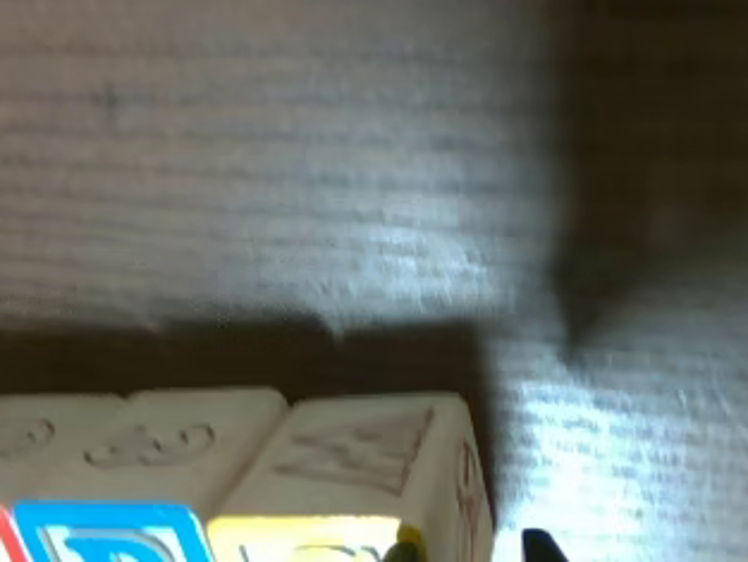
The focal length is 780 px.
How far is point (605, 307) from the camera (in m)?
0.108
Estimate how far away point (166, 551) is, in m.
0.104
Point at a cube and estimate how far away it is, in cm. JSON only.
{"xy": [359, 479], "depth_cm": 10.3}
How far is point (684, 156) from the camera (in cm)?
9.8
